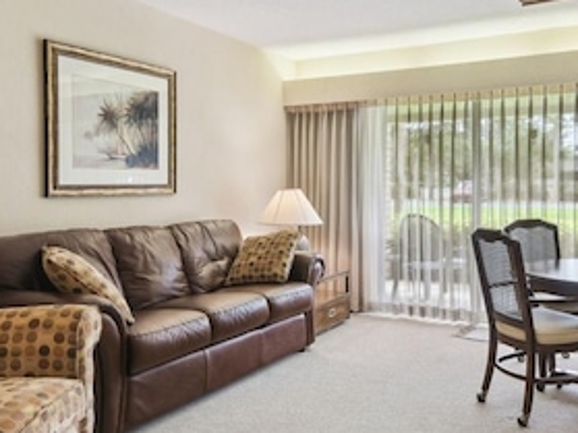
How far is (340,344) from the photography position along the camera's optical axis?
4.36m

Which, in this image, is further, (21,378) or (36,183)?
(36,183)

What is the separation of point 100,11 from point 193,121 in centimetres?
110

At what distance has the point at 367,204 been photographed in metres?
5.36

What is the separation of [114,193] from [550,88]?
3.41 meters

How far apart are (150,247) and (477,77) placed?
9.91 ft

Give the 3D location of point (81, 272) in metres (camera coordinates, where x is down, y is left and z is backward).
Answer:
(0.28, 1.04, -3.03)

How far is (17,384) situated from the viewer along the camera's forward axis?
2.06 metres

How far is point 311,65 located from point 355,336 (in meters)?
2.78

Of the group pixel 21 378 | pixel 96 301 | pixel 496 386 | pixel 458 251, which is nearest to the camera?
pixel 21 378

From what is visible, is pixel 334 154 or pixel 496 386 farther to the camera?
pixel 334 154

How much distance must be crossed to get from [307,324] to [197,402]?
3.80 ft

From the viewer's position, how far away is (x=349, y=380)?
3.57m

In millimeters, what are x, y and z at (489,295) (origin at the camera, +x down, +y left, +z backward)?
(435, -1123, -3154)

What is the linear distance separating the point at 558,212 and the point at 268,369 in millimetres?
2603

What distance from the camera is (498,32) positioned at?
4.70 metres

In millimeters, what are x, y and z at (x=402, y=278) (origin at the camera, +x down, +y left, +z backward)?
(562, -1054, -5233)

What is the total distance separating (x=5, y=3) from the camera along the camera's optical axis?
3.31 m

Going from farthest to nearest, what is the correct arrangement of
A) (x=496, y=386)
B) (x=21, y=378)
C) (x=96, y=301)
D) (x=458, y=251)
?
1. (x=458, y=251)
2. (x=496, y=386)
3. (x=96, y=301)
4. (x=21, y=378)

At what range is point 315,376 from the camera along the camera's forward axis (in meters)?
3.67

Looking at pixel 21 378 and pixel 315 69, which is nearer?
pixel 21 378

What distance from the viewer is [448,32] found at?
477cm

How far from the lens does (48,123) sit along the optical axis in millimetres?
3547
